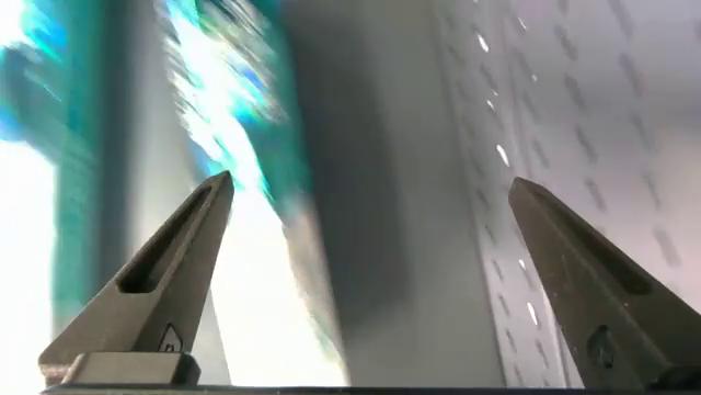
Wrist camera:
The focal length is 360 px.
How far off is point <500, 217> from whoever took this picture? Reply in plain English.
In this image, the depth of point <500, 217> is roughly 22.8 centimeters.
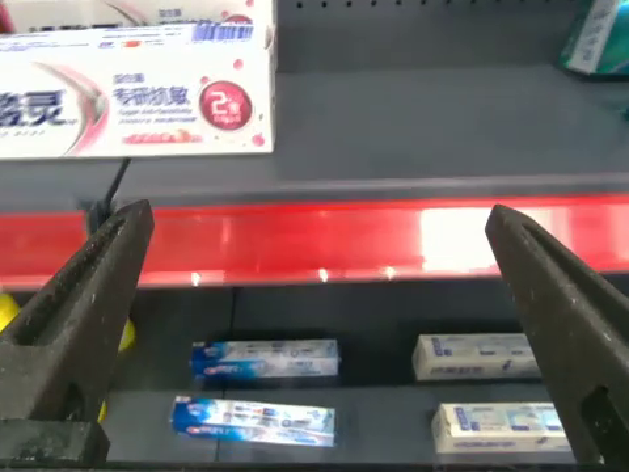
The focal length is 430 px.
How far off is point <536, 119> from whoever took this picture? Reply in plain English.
In this image, the depth of point <536, 119> is roughly 28.3 centimeters.
